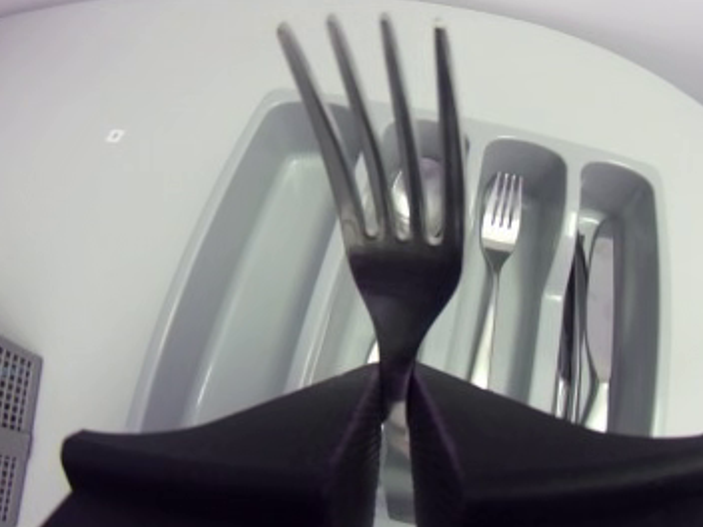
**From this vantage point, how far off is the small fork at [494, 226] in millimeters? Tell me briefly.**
293 millimeters from the camera.

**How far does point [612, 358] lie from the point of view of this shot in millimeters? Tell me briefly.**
Around 252 millimeters.

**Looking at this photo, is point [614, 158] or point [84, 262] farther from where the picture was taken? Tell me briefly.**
Probably point [84, 262].

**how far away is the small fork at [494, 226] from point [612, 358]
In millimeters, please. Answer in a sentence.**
It comes to 119 millimeters.

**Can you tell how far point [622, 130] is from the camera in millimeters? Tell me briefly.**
About 346 millimeters from the camera.

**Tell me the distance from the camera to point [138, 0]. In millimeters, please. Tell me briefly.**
Maybe 516 millimeters.

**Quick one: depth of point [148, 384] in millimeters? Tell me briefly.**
About 227 millimeters from the camera.

